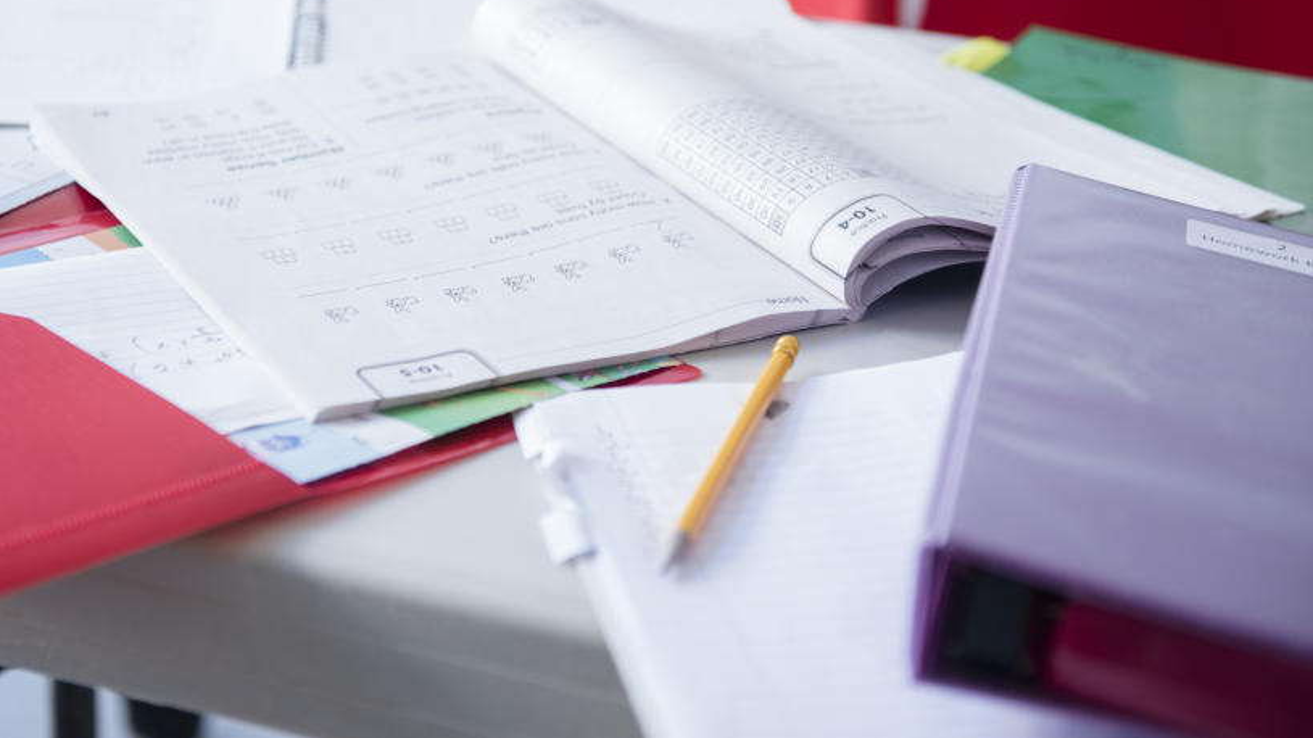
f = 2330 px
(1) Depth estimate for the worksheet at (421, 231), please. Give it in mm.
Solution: 803
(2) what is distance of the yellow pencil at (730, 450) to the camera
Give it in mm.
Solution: 686
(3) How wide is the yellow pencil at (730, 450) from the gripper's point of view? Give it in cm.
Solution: 0.7
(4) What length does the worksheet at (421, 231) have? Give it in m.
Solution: 0.282
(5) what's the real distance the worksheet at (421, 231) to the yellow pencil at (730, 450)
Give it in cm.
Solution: 16.5
